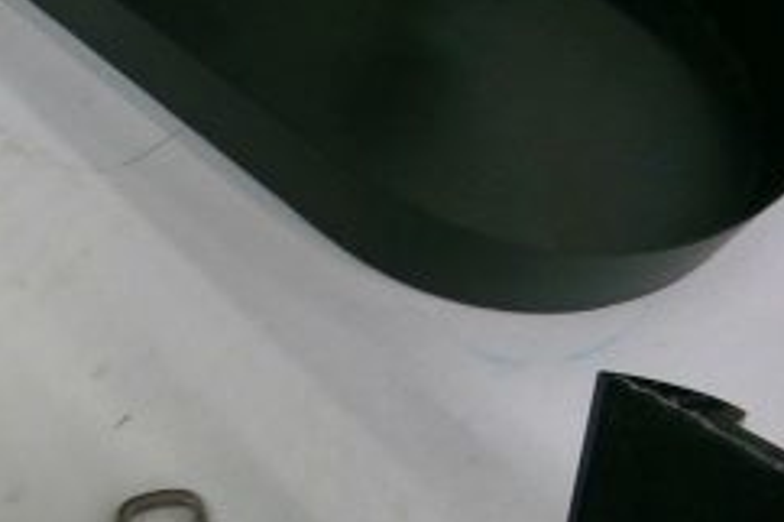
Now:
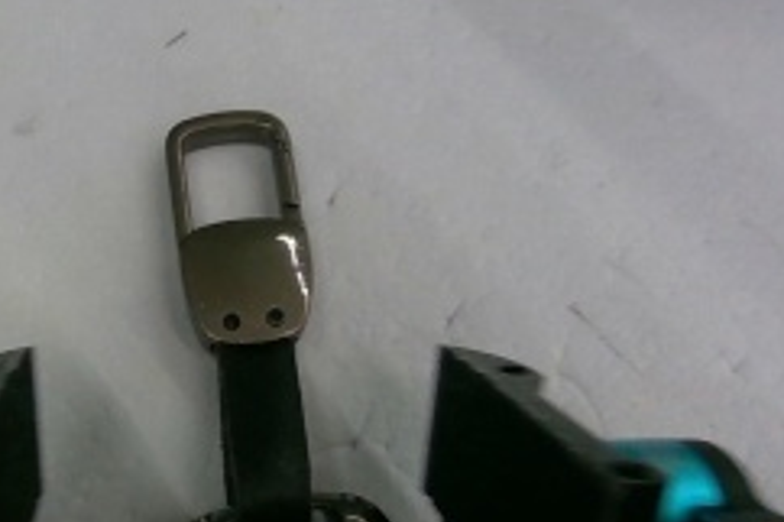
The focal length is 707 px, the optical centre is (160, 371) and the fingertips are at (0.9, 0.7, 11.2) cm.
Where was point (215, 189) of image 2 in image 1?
out of view
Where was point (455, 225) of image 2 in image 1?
out of view
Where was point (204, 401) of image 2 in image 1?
out of view
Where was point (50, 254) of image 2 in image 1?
out of view
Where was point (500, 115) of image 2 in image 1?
[360, 475]
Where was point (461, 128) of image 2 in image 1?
[333, 487]
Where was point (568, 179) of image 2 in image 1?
out of view
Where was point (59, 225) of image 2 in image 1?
out of view
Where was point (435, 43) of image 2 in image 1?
[311, 420]
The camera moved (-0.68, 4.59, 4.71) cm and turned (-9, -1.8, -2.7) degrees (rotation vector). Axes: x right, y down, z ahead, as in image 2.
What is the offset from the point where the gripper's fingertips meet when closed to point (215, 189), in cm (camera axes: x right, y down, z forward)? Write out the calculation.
In image 1: out of view, so can't triangulate
Depth ≈ 12.2 cm
Right of the camera = (x - centre x) × depth / focal length = (215 - 160) × 12.2 / 707 = 0.9 cm
Down from the camera = (y - centre y) × depth / focal length = (189 - 371) × 12.2 / 707 = -3.1 cm
Offset = (right, down, depth) - fingertips = (0.9, -3.1, 12.2) - (0.9, 0.7, 11.2) = (0.0, -3.8, 1.0) cm
Between the fingers? no
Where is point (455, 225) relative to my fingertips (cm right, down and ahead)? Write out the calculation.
In image 1: out of view, so can't triangulate
Depth ≈ 11.9 cm
Right of the camera = (x - centre x) × depth / focal length = (455 - 160) × 11.9 / 707 = 5.0 cm
Down from the camera = (y - centre y) × depth / focal length = (225 - 371) × 11.9 / 707 = -2.5 cm
Offset = (right, down, depth) - fingertips = (5.0, -2.5, 11.9) - (0.9, 0.7, 11.2) = (4.1, -3.2, 0.7) cm
Between the fingers? no
